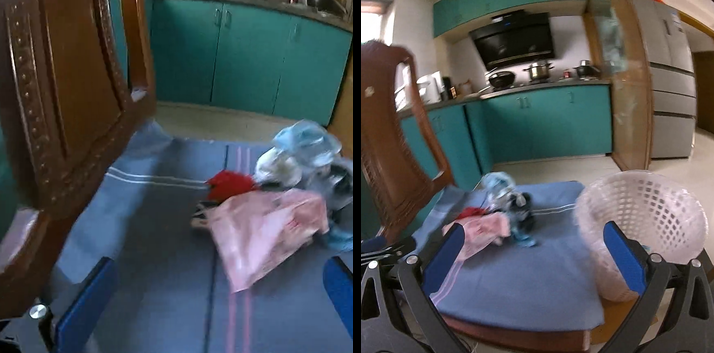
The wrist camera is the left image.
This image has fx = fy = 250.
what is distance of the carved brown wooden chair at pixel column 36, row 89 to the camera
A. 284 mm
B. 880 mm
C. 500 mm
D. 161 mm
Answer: D
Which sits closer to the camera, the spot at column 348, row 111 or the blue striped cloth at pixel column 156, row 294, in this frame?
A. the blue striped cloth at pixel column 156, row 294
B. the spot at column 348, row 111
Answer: A
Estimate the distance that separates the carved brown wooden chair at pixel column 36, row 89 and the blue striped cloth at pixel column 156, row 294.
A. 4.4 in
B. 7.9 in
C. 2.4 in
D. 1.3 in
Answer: B
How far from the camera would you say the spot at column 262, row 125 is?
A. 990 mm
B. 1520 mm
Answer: B
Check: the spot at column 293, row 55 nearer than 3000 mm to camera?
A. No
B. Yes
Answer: B
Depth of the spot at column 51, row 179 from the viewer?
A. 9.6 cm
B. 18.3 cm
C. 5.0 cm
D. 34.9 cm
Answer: B
